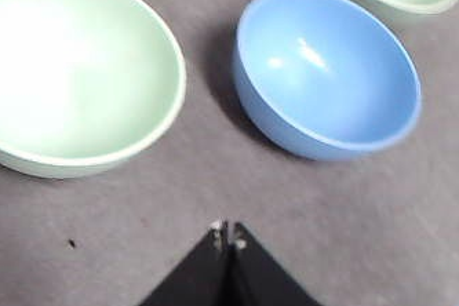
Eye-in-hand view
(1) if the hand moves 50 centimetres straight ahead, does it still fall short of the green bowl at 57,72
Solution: No
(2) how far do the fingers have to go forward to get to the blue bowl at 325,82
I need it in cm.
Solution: 34.4
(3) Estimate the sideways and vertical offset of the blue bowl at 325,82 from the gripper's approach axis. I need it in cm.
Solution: right 7.5, down 7.0
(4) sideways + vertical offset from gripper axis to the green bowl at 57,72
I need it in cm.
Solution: left 10.9, down 4.1
